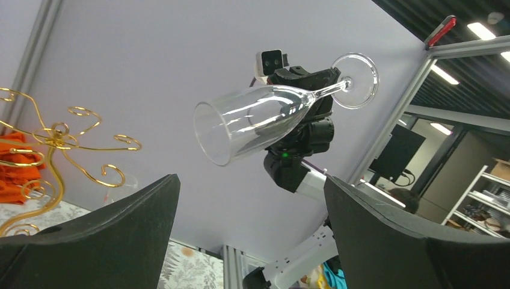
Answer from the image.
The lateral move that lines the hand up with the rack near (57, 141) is 0.301 m to the left.
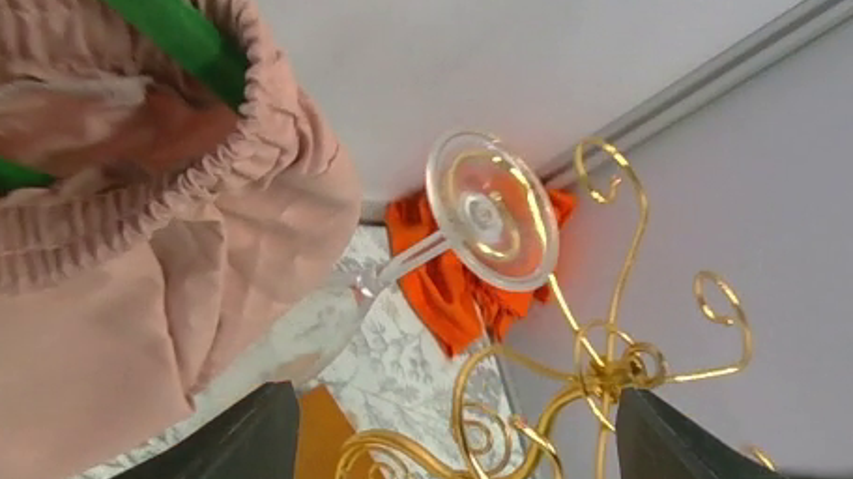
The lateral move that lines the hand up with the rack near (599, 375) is 0.060 m to the right.
